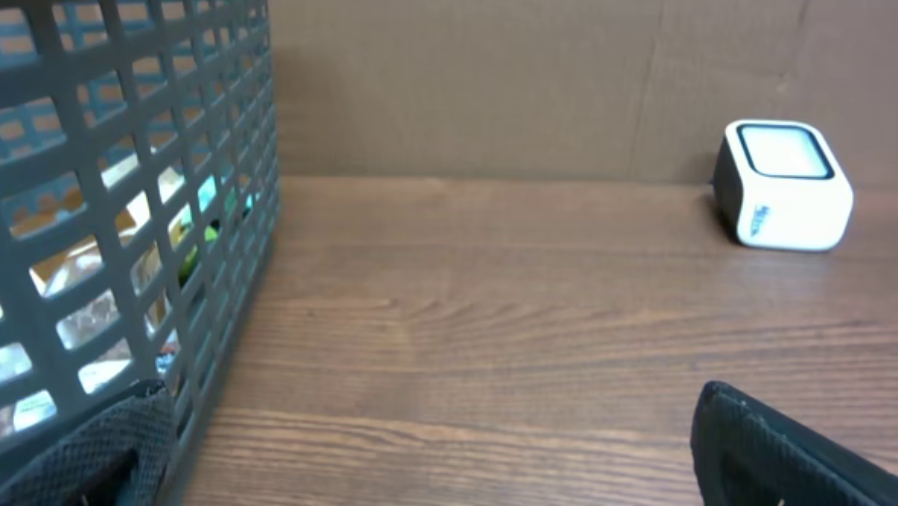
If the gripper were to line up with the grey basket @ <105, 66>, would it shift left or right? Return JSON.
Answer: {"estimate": "left"}
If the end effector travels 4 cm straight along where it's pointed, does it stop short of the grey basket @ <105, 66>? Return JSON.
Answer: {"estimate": true}
